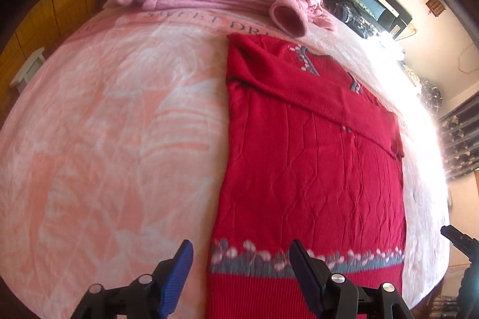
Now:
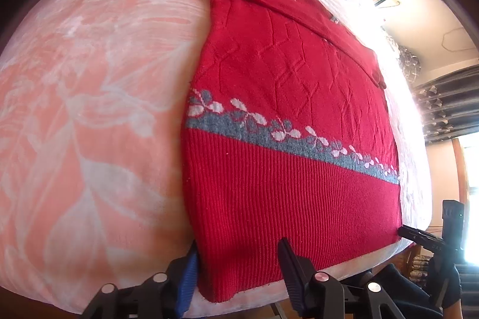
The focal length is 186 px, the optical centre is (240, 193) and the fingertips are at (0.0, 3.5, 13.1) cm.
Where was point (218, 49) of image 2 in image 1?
[235, 190]
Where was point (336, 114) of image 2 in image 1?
[340, 226]
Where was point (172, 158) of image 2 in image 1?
[199, 292]
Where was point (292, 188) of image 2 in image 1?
[285, 301]
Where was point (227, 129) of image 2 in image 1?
[239, 268]
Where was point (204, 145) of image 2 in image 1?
[222, 283]
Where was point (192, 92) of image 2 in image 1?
[213, 242]
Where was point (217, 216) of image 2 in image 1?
out of view
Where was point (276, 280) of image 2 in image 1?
out of view
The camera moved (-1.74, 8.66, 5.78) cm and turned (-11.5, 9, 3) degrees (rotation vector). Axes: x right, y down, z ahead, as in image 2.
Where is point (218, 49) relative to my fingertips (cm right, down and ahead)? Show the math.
Same point in image 1: (235, 190)
Lens distortion: too large to triangulate
Depth by eye ≈ 12.8 cm
Right of the camera ≈ -1.9 cm
Down from the camera ≈ -12.8 cm
Offset = (right, down, depth) − fingertips = (-1.9, -12.8, 12.8) − (0.0, 3.5, 13.1) = (-1.9, -16.3, -0.3) cm
Between the fingers? no
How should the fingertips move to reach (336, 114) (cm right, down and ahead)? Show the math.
Same point in image 1: (340, 226)
Lens distortion: too large to triangulate
Depth by eye ≈ 18.8 cm
Right of the camera ≈ 11.6 cm
Down from the camera ≈ -9.6 cm
Offset = (right, down, depth) − fingertips = (11.6, -9.6, 18.8) − (0.0, 3.5, 13.1) = (11.6, -13.1, 5.7) cm
Between the fingers? no
